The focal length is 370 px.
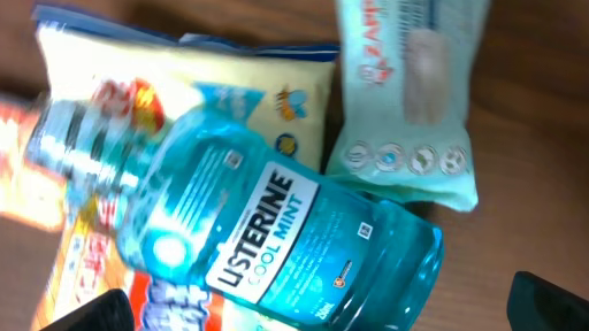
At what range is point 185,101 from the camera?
15.6 centimetres

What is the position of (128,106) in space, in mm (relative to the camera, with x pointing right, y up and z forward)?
(-66, 24, 152)

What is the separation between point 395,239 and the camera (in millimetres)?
155

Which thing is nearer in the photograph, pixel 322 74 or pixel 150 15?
pixel 322 74

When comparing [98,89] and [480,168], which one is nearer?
[98,89]

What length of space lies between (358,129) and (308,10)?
3.13 inches

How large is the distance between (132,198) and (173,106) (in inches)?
1.56

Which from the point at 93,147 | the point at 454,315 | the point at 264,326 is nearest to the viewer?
the point at 93,147

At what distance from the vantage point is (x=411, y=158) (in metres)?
0.169

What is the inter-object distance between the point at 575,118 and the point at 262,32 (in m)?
0.178

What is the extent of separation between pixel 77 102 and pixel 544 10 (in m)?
0.238

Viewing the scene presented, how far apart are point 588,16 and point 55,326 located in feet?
0.885

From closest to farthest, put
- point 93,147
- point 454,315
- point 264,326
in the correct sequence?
point 93,147, point 264,326, point 454,315

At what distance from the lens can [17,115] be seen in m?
0.182

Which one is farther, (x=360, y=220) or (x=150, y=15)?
(x=150, y=15)

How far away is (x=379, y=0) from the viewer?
166mm

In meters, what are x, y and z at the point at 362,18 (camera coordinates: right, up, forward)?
(0.031, 0.065, 0.166)

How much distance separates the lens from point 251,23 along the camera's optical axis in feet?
0.682

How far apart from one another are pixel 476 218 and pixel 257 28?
0.521 feet

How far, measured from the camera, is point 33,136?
15.1 centimetres

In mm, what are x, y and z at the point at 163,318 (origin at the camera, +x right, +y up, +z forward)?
(-56, -67, 161)

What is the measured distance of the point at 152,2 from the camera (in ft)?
0.692

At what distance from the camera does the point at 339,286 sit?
14.8 centimetres
